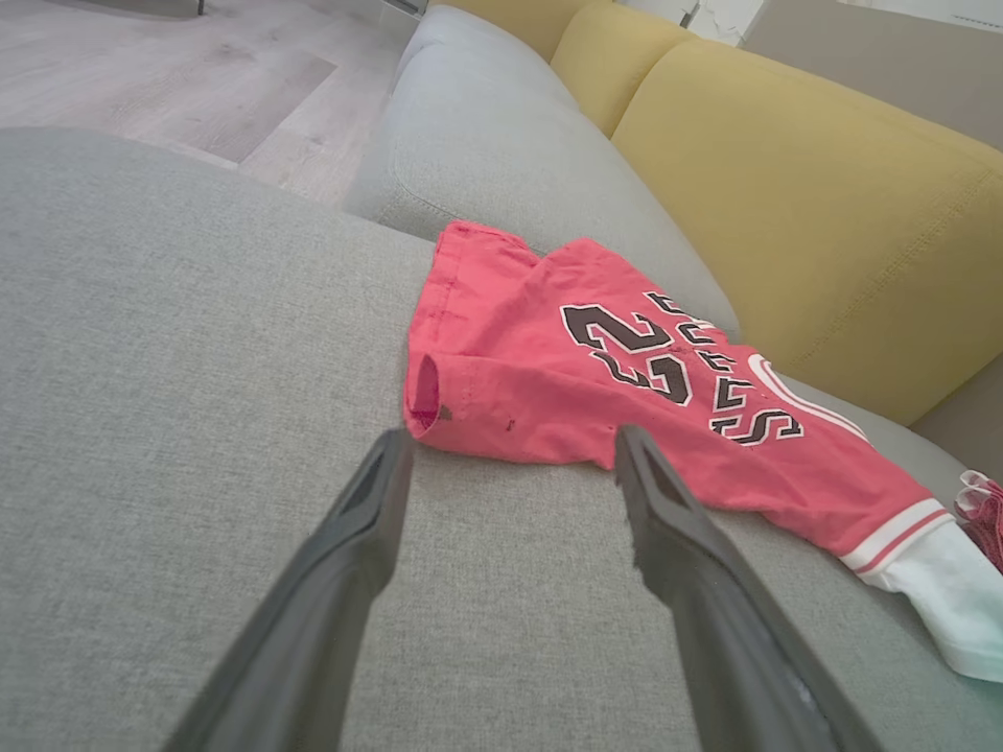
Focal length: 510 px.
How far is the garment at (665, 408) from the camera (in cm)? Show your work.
Real span ≈ 36.0 cm
Edges: (419, 303), (966, 537)
Apparent span = √((966 - 419)² + (537 - 303)²) = 595 px
Distance from the camera = focal length × real span / apparent span = 510 × 36.0 / 595 = 30.9 cm
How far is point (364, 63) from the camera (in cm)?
203.0
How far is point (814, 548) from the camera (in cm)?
29.6
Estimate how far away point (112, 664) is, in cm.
13.3
